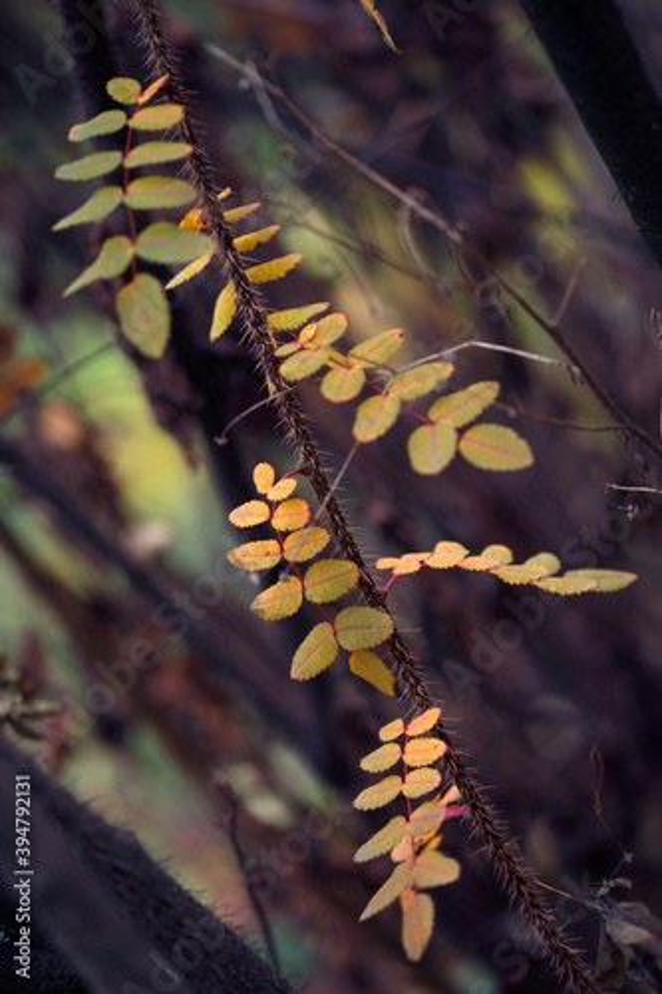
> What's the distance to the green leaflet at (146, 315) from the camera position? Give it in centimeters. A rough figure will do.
about 30 cm
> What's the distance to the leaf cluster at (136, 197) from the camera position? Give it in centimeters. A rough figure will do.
about 30 cm
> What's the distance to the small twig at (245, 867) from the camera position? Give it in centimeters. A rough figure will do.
about 45 cm
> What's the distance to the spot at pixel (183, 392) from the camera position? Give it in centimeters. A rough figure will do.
about 51 cm
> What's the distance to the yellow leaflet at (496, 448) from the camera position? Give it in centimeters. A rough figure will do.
about 32 cm
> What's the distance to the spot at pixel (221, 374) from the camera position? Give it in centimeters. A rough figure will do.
about 52 cm
